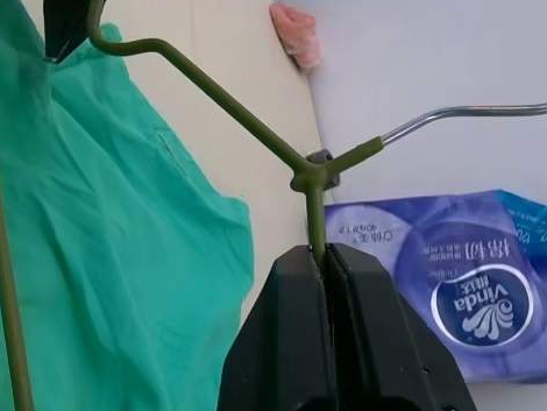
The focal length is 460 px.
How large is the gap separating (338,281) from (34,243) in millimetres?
185

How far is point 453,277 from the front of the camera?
0.548 metres

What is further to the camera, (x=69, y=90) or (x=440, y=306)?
(x=440, y=306)

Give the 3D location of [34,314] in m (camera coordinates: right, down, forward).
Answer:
(-0.108, 0.049, 0.205)

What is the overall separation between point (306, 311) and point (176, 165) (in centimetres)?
30.8

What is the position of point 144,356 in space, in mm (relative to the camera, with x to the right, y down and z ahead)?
(-71, 84, 251)

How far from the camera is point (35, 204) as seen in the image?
8.87 inches

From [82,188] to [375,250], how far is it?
39.7 cm

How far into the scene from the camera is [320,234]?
0.328 feet

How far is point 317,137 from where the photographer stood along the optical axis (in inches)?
31.92

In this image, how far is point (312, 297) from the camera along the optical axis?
0.073m

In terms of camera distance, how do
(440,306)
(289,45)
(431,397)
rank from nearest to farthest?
(431,397) → (440,306) → (289,45)

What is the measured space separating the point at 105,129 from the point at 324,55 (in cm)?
66.0

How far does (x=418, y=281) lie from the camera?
0.548 meters

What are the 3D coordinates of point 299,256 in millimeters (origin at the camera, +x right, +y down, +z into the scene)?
(5, 10, 88)

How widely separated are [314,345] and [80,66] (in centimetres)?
28.7

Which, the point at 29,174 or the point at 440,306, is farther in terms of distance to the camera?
the point at 440,306

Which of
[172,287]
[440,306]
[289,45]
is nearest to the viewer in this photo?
[172,287]

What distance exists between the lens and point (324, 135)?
81.8 cm

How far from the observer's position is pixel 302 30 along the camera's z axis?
0.791 m

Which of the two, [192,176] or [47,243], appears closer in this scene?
[47,243]

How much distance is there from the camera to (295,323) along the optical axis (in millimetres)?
67

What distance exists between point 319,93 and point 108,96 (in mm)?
587
